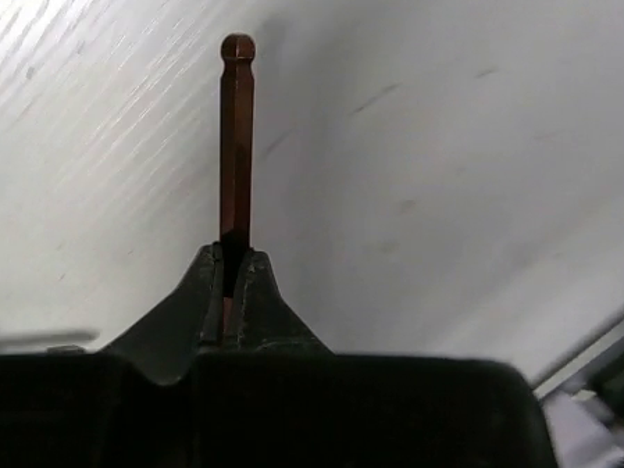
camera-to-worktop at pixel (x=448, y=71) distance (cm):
17.1
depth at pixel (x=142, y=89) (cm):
15.3
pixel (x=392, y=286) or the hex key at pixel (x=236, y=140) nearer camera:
hex key at pixel (x=236, y=140)
